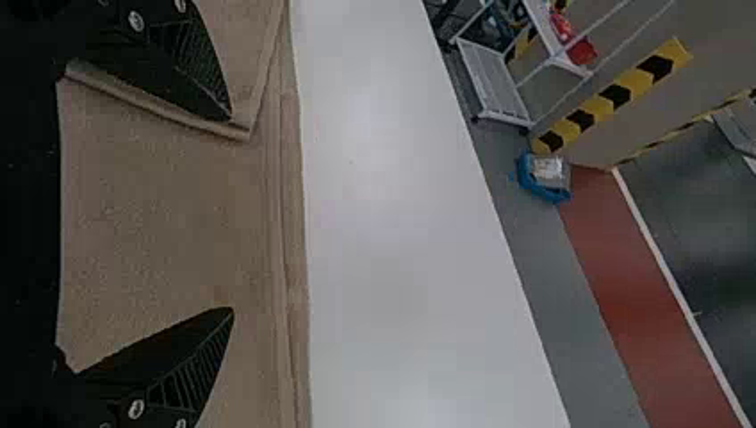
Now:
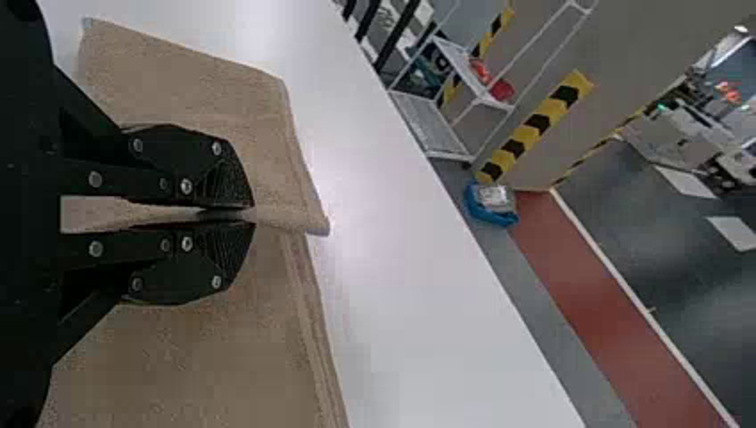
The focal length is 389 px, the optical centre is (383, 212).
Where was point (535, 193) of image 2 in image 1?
[596, 171]
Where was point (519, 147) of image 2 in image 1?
[588, 119]
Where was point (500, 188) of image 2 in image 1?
[557, 161]
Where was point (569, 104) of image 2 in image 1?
[658, 77]
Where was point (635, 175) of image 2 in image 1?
[717, 164]
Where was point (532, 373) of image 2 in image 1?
[540, 407]
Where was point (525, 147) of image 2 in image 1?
[594, 120]
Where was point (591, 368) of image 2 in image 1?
[614, 361]
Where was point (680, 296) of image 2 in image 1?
[733, 304]
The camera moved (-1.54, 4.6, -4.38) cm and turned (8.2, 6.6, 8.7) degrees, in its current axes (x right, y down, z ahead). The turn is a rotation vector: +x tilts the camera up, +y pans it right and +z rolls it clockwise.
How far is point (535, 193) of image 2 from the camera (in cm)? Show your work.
In image 1: (596, 171)
Lens distortion: small
With the camera's turn undone = (596, 171) rotated by (-8.2, -6.6, -8.7) degrees = (535, 201)
Shift in y = 201 - 193 = 8 px, too small to triangulate
Estimated depth ~ 273.4 cm
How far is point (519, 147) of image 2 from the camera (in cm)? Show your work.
In image 1: (588, 119)
Lens distortion: small
With the camera's turn undone = (588, 119) rotated by (-8.2, -6.6, -8.7) degrees = (518, 155)
Shift in y = 155 - 147 = 8 px, too small to triangulate
Estimated depth ~ 217.8 cm
